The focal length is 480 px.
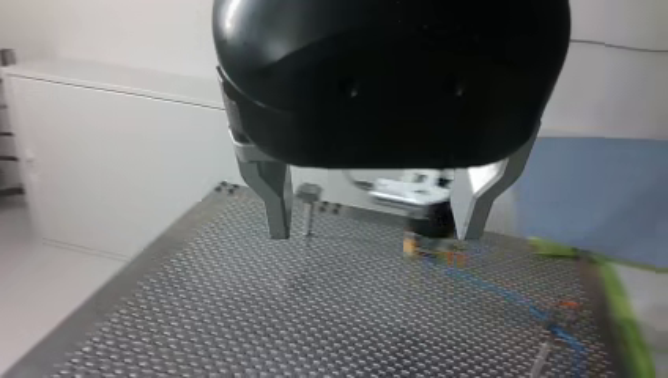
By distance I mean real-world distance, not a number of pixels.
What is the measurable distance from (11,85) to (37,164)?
29.2cm

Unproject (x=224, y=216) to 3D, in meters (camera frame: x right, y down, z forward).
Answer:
(-0.232, 0.026, 0.966)

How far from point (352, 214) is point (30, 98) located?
132.3 cm

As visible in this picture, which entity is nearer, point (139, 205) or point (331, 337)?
point (331, 337)

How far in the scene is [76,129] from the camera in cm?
167.3

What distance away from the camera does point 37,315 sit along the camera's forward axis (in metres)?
1.588

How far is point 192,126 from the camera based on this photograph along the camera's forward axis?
5.112 ft

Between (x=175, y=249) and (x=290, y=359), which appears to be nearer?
(x=290, y=359)

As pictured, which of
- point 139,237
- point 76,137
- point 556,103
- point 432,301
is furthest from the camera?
point 139,237

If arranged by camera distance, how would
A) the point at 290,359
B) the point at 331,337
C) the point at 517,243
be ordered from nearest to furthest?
the point at 290,359 < the point at 331,337 < the point at 517,243

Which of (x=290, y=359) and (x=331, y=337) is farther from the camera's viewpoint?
(x=331, y=337)

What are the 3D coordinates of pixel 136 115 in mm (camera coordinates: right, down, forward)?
(-673, -292, 1592)

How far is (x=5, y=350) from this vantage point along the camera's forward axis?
144.4cm

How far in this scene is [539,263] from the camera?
3.063ft

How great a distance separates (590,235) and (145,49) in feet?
5.105

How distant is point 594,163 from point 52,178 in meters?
1.799

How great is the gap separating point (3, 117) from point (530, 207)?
2.016 meters

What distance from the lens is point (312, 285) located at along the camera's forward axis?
0.794 meters

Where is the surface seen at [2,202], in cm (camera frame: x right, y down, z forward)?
(-154.4, -0.7, 219.5)

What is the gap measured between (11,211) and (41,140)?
616 mm

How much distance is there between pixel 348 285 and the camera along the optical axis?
0.805m

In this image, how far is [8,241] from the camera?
1.935m

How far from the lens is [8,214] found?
82.92 inches
